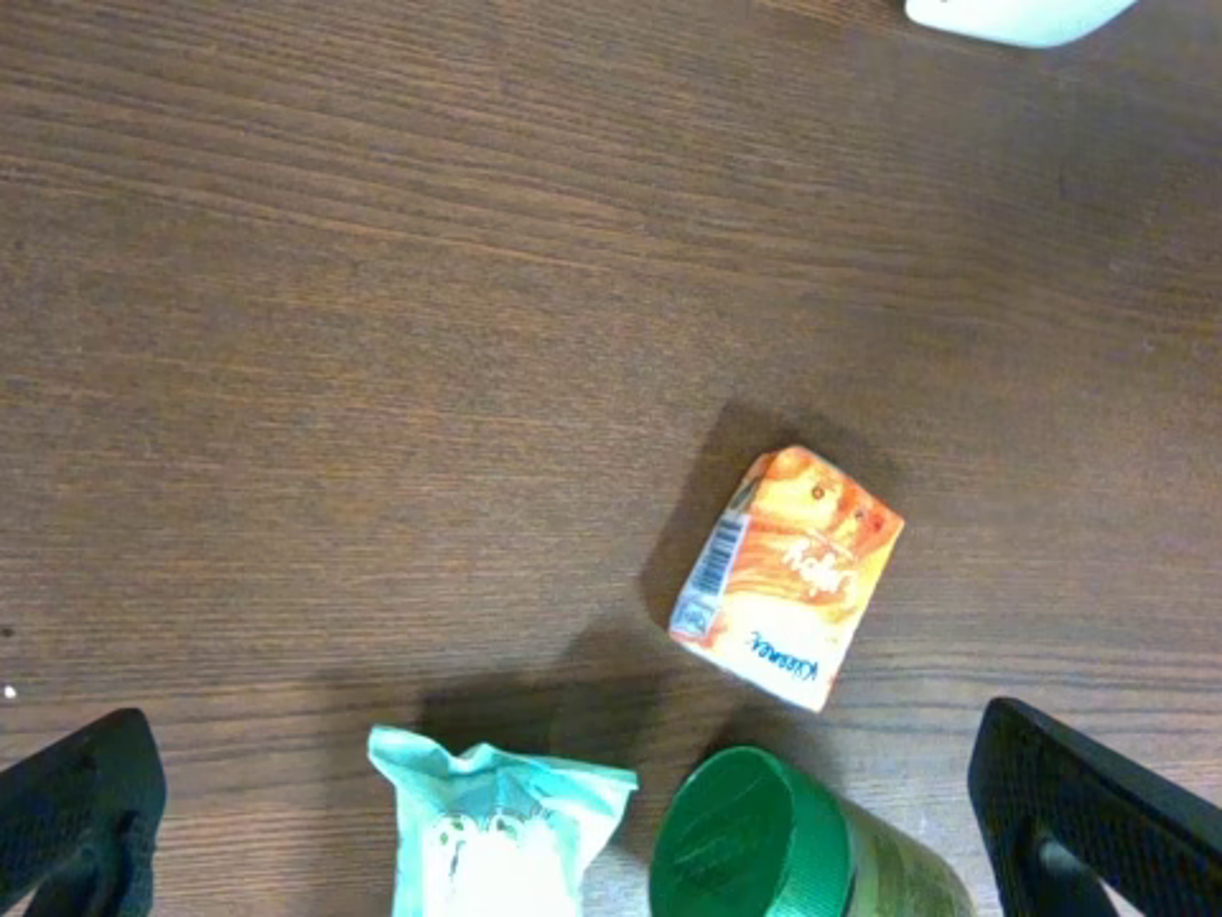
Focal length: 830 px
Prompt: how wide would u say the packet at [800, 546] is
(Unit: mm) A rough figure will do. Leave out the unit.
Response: 58

